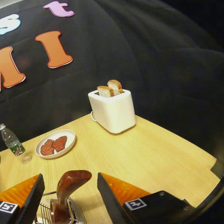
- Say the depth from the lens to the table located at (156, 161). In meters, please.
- 0.303 m.
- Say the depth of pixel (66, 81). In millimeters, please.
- 683 mm.
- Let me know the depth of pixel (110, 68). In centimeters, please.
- 79.4 cm.
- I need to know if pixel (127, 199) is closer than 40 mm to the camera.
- No.
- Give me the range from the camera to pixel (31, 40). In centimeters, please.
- 50.3 cm.
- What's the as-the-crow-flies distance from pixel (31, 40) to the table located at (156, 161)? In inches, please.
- 35.7 in.
